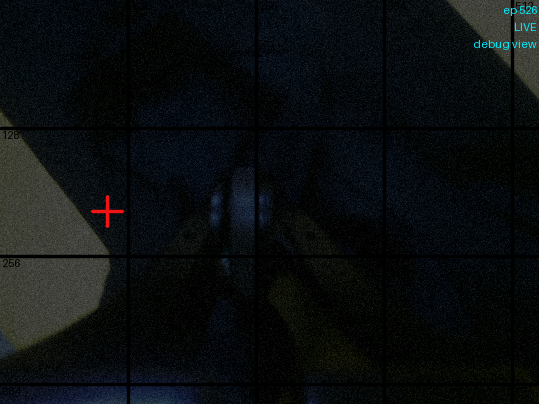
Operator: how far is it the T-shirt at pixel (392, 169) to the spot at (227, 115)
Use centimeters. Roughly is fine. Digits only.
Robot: 8
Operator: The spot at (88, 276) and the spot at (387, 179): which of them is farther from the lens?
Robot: spot at (88, 276)
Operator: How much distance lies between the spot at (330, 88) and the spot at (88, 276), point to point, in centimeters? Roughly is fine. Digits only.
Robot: 17
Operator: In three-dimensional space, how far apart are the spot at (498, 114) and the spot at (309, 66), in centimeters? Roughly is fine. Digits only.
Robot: 8
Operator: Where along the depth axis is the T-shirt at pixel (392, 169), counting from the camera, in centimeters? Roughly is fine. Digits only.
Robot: 13
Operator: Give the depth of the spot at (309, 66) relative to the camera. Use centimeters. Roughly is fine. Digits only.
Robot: 14
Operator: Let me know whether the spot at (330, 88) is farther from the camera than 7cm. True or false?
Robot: true
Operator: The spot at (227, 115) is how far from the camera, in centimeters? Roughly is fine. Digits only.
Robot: 14
